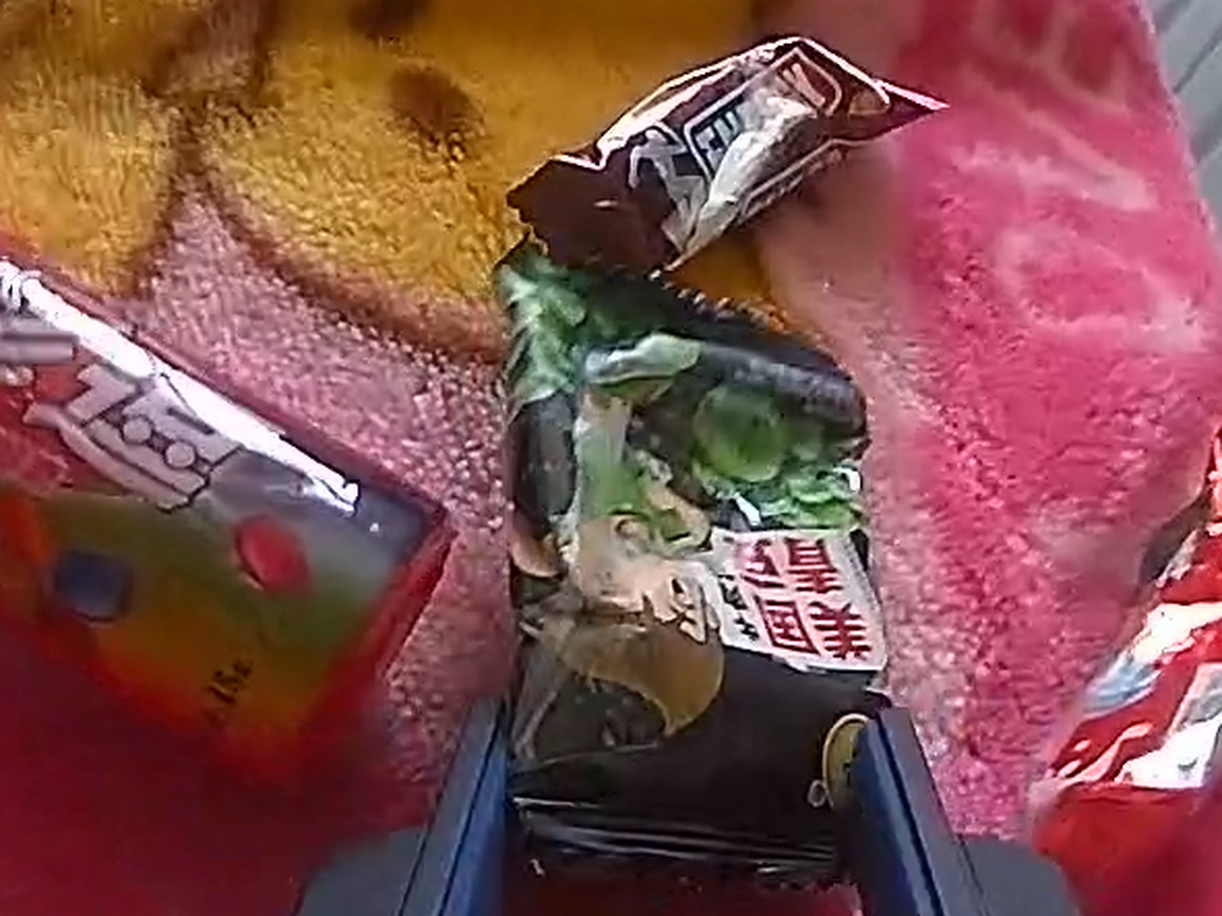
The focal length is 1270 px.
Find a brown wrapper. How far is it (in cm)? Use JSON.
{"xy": [724, 151], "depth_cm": 19.4}
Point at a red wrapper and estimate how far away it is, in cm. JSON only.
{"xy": [1200, 648], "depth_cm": 16.2}
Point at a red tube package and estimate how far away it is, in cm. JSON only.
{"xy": [42, 441], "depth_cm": 10.3}
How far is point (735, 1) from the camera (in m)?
0.23
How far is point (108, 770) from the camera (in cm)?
11.4
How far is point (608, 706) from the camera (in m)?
0.12
